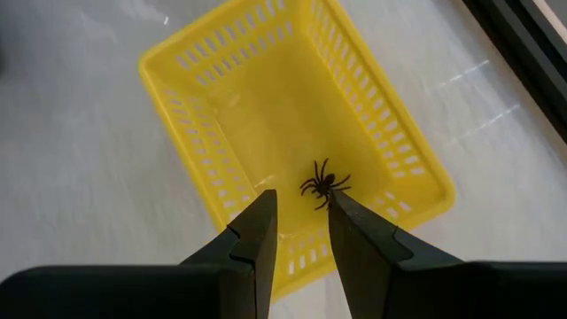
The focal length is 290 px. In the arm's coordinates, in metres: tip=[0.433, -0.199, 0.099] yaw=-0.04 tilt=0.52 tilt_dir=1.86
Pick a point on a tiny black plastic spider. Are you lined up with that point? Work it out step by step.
Tiny black plastic spider: pixel (322, 182)
Spot straight below the gripper: (321, 202)
Error right in the image ≈ 0.000 m
Error up in the image ≈ 0.013 m
Image right, in the arm's axes = (cos(yaw), sin(yaw)) = (cos(-0.04), sin(-0.04)) = (0.999, -0.040)
Image up, in the arm's axes = (-sin(yaw), cos(yaw)) = (0.040, 0.999)
Move = error right × image right + error up × image up = 0.000 × (0.999, -0.040) + 0.013 × (0.040, 0.999) = (0.001, 0.013) m
Goal = tip + move = (0.433, -0.199) + (0.001, 0.013) = (0.434, -0.186) m
Distance to move = √(0.001² + 0.013²) = 0.013 m
Lined up (within 0.02 m)? 0.013 < 0.02, so yes
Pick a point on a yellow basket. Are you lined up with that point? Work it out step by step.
Yellow basket: pixel (272, 93)
Spot straight below the gripper: (321, 202)
Error right in the image ≈ -0.034 m
Error up in the image ≈ 0.077 m
Image right, in the arm's axes = (cos(yaw), sin(yaw)) = (cos(-0.04), sin(-0.04)) = (0.999, -0.040)
Image up, in the arm's axes = (-sin(yaw), cos(yaw)) = (0.040, 0.999)
Move = error right × image right + error up × image up = -0.034 × (0.999, -0.040) + 0.077 × (0.040, 0.999) = (-0.031, 0.078) m
Goal = tip + move = (0.433, -0.199) + (-0.031, 0.078) = (0.402, -0.121) m
Distance to move = √((-0.031)² + 0.078²) = 0.084 m
Lined up (within 0.02 m)? 0.084 ≥ 0.02, so no
